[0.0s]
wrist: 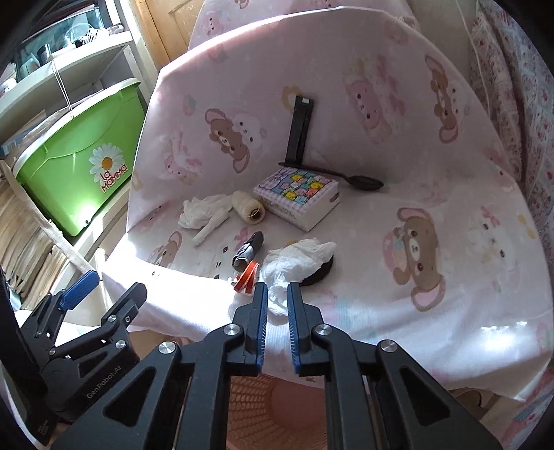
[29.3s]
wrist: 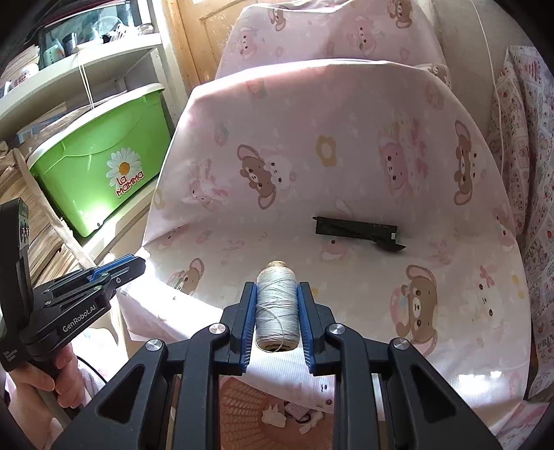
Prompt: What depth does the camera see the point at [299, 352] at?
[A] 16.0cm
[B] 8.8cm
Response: A

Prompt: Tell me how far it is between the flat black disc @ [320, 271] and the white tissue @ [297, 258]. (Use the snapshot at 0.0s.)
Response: 2.1cm

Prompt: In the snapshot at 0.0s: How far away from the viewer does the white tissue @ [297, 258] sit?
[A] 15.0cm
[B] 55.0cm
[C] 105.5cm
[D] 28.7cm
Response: A

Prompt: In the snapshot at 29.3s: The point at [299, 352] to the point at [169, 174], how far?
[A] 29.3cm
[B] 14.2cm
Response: A

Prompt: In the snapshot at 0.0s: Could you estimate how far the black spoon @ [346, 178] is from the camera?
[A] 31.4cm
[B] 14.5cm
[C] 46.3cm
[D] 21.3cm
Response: D

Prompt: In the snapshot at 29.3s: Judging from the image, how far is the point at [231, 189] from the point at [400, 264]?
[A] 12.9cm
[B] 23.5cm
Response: B

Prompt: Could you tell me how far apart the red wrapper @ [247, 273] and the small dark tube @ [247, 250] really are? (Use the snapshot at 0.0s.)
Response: 1.9cm

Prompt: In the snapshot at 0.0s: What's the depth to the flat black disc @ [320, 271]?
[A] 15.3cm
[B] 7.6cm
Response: A

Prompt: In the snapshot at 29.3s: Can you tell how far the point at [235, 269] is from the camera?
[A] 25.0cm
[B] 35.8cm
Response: A

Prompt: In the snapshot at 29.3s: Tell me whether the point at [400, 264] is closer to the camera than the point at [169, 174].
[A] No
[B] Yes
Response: B

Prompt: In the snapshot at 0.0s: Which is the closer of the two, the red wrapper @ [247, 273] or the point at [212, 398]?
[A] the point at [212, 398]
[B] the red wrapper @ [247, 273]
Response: A

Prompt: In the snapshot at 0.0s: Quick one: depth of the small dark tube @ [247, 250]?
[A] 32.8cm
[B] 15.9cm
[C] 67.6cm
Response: B

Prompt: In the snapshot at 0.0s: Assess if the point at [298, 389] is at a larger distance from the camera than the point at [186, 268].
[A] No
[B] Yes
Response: B

